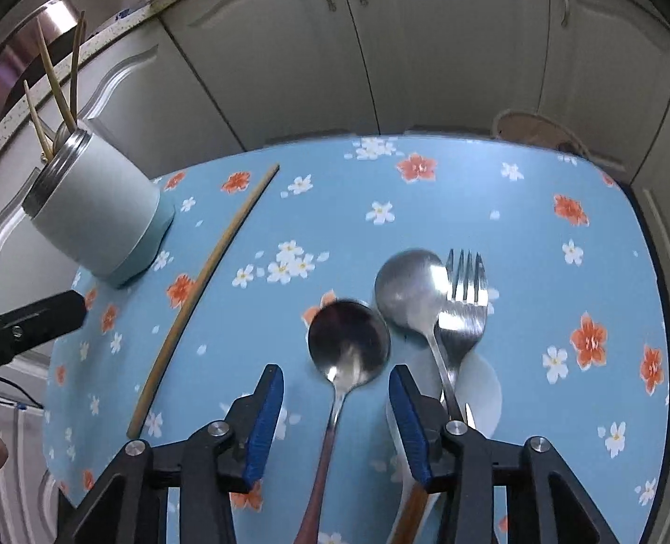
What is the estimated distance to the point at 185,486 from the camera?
0.046 m

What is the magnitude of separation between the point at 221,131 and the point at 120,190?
0.746 meters

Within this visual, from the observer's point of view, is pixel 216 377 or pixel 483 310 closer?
pixel 483 310

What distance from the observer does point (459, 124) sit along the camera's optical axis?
0.690 metres

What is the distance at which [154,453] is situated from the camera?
0.059 m

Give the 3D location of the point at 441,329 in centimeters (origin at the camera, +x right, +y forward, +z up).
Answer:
(5.0, 12.6, -2.6)

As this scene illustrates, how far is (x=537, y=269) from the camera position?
138mm

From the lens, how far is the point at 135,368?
6.80 inches

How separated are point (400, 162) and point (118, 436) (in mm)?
301

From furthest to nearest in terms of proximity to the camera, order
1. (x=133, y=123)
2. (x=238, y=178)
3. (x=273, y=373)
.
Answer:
(x=133, y=123) > (x=238, y=178) > (x=273, y=373)

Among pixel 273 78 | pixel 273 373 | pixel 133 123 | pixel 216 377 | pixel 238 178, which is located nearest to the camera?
pixel 273 373

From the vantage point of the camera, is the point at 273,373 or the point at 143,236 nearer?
the point at 273,373

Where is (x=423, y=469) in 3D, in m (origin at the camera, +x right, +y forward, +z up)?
(0.024, 0.062, -0.053)

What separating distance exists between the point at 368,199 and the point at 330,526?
0.638 feet

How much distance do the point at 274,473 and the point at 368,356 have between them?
80 mm

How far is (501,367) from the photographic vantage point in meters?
0.121

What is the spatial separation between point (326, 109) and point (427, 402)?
2.730 feet

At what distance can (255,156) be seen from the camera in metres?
0.245

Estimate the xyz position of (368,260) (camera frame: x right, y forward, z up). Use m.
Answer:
(0.019, 0.166, 0.007)

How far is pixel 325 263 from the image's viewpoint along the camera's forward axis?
0.172 meters

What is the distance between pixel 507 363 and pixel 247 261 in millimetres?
167

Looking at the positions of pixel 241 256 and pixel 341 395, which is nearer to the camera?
pixel 341 395

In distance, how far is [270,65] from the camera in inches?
24.07
